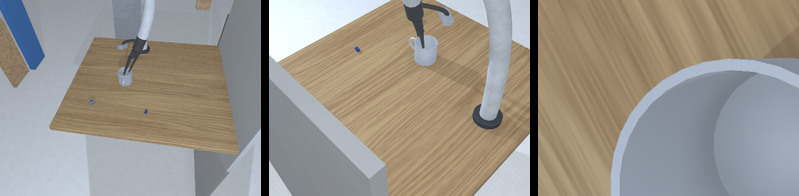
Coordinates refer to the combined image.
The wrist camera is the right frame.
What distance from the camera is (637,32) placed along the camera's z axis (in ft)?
0.727

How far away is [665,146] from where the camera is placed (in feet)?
0.531

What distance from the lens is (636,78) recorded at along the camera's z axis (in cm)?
22.4

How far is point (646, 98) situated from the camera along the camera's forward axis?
132 mm

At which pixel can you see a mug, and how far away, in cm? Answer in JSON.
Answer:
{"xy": [749, 187], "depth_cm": 19.7}
